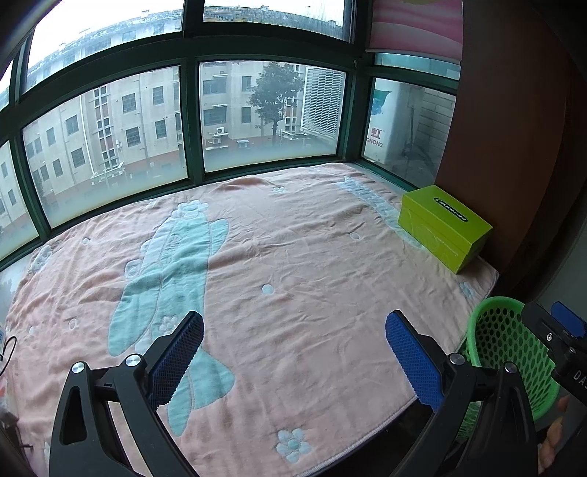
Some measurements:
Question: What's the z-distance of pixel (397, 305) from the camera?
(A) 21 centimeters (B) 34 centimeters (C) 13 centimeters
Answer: (B) 34 centimeters

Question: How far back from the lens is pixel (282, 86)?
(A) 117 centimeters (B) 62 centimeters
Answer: (B) 62 centimeters

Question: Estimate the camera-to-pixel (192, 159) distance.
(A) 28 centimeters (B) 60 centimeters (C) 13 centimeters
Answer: (B) 60 centimeters

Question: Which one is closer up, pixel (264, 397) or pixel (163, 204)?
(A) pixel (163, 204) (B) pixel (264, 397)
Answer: (B) pixel (264, 397)

